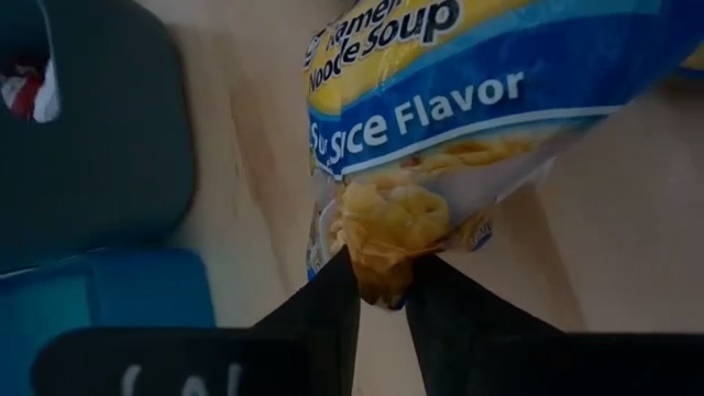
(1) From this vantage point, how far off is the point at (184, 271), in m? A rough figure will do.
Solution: 0.22
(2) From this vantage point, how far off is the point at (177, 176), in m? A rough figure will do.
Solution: 0.22
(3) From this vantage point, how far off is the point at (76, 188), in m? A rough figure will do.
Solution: 0.17
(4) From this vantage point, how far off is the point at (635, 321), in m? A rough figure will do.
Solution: 0.12
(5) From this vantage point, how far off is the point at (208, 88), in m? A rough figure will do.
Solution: 0.23
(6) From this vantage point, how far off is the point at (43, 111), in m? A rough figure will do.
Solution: 0.22
